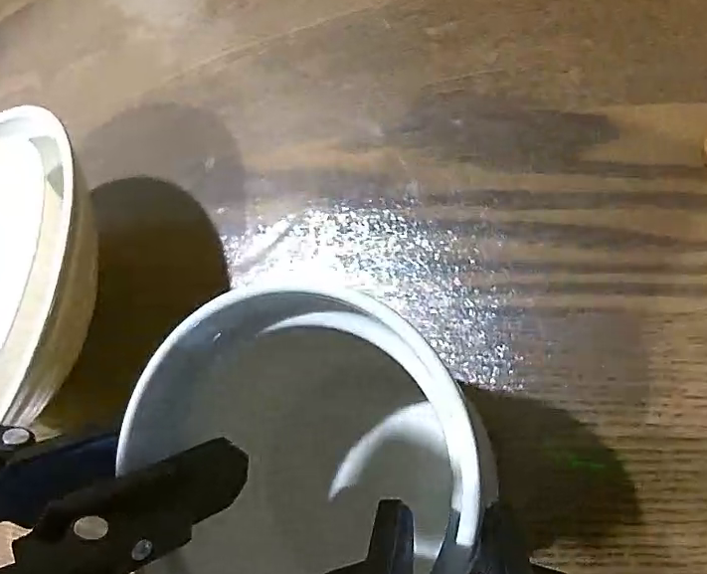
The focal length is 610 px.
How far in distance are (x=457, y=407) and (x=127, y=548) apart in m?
0.068

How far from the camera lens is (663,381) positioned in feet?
0.489

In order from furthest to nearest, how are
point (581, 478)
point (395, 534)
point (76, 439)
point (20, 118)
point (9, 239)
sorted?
point (9, 239)
point (20, 118)
point (581, 478)
point (76, 439)
point (395, 534)

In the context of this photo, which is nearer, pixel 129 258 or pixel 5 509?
pixel 5 509

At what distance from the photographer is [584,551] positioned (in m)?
0.142

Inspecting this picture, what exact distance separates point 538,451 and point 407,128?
0.379ft

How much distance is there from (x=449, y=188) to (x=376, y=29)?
83mm

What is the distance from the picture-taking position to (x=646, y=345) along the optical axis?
15.4cm

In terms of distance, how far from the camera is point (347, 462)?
6.22 inches

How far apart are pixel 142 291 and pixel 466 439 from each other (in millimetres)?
159

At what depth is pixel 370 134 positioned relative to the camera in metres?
0.211

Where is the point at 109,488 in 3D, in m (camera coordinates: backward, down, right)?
(-0.112, 0.039, -0.050)

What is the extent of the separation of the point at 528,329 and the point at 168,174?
15.8 centimetres

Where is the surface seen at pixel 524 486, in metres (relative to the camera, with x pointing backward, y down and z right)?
(-0.154, 0.054, 0.045)

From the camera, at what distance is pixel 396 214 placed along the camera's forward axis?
19.6cm

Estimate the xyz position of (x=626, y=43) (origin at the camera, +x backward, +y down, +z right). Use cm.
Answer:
(-18.8, -8.8, 9.2)

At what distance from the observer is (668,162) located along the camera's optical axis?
0.553 feet

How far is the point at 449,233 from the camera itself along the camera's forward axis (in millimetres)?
187

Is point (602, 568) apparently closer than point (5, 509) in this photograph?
No

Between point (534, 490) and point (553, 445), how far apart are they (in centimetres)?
1.4

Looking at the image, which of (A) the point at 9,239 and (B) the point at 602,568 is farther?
(A) the point at 9,239

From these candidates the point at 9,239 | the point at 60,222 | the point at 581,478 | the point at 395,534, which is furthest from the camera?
the point at 9,239

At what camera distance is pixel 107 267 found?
0.239 m
